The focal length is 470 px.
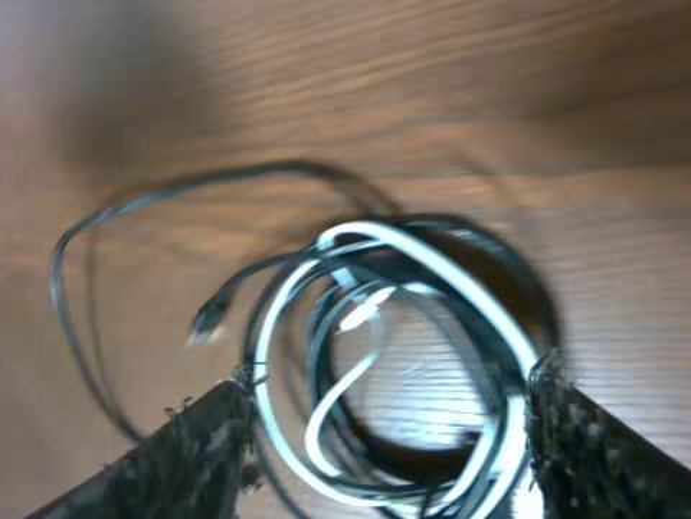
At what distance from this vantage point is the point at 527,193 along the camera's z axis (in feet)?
0.645

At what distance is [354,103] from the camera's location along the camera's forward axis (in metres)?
0.234

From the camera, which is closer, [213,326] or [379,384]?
[379,384]

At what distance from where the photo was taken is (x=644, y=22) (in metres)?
0.174

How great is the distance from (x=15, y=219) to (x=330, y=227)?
278 mm

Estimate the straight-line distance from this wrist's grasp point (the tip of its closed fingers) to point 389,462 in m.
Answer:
0.153

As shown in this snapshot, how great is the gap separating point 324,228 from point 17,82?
0.290 meters

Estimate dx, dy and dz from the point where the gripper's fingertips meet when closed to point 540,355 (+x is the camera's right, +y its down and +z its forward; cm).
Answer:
(7.8, 0.7, 10.1)

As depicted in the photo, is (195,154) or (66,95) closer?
(195,154)

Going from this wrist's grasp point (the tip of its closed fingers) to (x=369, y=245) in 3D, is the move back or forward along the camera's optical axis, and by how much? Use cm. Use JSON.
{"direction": "forward", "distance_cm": 12.3}

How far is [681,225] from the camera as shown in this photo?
6.69 inches

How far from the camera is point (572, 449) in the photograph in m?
0.072

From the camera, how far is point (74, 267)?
13.44 inches

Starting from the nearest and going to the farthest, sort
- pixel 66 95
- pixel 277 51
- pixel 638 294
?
pixel 638 294, pixel 277 51, pixel 66 95

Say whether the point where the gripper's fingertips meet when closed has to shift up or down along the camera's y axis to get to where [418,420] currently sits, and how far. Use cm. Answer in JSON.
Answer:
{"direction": "down", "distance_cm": 4.3}

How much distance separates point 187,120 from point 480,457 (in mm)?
243

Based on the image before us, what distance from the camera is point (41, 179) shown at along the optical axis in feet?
1.170

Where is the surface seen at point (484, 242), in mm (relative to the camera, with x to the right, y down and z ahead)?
(63, -7, 206)

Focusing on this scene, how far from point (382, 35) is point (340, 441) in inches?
8.07

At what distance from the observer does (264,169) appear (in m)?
0.261

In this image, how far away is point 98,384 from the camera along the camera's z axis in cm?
33.4

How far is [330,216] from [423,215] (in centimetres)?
5.1

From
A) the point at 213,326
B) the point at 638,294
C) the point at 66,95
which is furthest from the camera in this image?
the point at 66,95

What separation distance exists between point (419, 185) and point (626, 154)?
0.088 metres

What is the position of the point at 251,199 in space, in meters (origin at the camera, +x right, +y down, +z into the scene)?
(-0.052, -0.034, 0.266)

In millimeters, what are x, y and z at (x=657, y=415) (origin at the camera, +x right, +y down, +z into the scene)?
(123, 62, 176)

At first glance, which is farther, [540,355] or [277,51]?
[277,51]
